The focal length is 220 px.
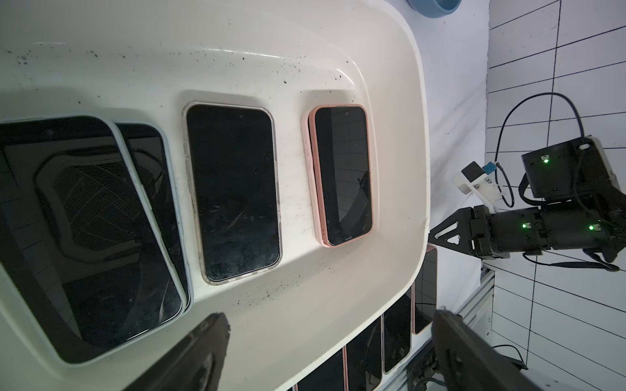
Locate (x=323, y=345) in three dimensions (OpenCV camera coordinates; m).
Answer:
(0.002, 0.128, 0.199)

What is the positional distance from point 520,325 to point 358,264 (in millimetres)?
627

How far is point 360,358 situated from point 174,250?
30.2cm

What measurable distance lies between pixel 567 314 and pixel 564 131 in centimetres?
39.7

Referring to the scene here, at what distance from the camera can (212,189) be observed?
7.41 inches

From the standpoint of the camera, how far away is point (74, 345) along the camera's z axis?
5.69 inches

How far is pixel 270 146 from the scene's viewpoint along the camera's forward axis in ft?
0.694

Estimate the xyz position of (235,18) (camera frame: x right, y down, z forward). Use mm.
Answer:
(-64, -123, 163)

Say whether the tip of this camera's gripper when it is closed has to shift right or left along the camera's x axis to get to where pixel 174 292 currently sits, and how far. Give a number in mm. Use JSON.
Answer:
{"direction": "left", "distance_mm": 115}

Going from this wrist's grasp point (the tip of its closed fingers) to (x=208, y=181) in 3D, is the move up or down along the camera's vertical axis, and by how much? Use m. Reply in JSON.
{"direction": "up", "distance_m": 0.061}

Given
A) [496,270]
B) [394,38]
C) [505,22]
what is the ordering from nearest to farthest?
[394,38], [505,22], [496,270]

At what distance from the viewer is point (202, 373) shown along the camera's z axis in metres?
0.081

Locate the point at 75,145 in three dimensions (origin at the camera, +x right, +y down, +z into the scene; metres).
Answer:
(-0.151, -0.028, 0.134)

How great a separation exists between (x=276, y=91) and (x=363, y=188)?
0.149 m

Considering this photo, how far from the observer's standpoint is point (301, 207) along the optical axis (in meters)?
0.252

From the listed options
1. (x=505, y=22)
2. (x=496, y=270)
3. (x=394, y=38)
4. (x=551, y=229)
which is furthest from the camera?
(x=496, y=270)

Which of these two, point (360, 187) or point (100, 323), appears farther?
point (360, 187)

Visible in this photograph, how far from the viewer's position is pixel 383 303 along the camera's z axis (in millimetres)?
245

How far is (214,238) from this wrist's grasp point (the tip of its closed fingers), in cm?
13.8

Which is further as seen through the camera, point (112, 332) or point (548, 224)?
point (548, 224)

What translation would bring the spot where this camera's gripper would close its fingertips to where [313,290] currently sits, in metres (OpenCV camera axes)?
(-0.009, 0.055, 0.166)

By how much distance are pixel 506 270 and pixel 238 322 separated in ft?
2.275

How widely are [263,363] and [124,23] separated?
0.851ft

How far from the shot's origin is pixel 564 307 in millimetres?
511

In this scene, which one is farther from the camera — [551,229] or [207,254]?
[551,229]

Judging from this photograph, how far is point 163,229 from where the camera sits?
0.547 feet

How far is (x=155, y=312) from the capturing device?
16.7 cm
